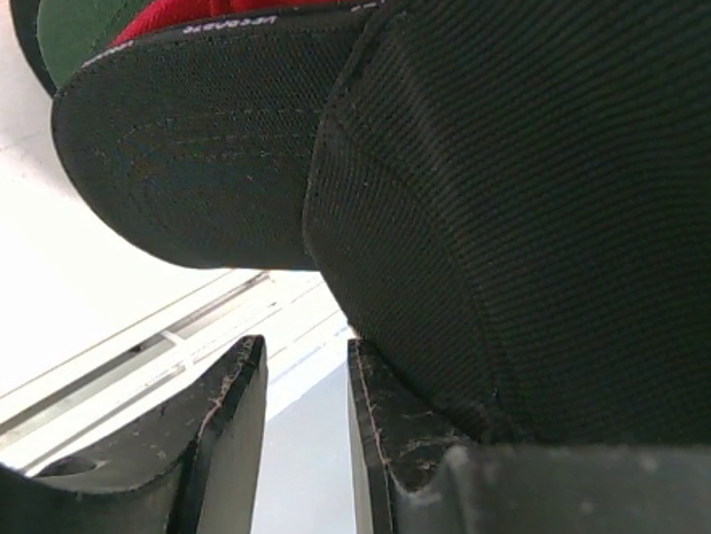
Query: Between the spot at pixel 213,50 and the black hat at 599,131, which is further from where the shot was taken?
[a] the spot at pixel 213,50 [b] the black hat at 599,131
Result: a
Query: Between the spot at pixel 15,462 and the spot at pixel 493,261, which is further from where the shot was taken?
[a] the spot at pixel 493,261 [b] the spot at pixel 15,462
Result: b
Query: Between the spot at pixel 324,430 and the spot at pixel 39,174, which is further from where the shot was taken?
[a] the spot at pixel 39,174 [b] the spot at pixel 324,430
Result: b
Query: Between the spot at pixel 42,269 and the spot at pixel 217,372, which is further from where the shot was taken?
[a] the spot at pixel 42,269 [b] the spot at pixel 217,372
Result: a
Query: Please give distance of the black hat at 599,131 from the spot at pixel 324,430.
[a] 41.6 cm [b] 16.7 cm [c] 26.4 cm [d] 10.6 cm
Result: a
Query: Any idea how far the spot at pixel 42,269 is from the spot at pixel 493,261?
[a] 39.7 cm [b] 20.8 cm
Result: b
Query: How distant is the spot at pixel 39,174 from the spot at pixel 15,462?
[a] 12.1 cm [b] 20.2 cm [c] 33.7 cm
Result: a
